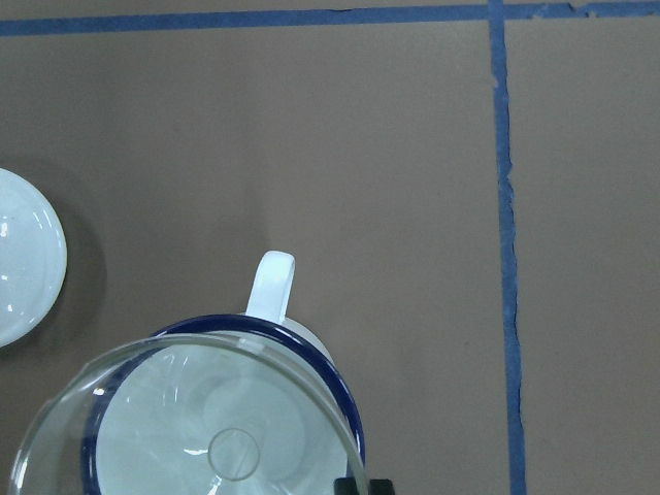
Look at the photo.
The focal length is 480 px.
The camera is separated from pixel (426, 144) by 29.3 centimetres.
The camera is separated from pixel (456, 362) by 28.8 centimetres.
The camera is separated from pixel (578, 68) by 29.5 centimetres.
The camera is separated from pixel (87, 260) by 28.8 centimetres.
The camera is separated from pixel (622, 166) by 29.3 centimetres.
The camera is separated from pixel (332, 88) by 29.3 centimetres.
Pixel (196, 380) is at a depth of 18.6 centimetres.
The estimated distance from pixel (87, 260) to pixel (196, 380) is 14.6 centimetres.
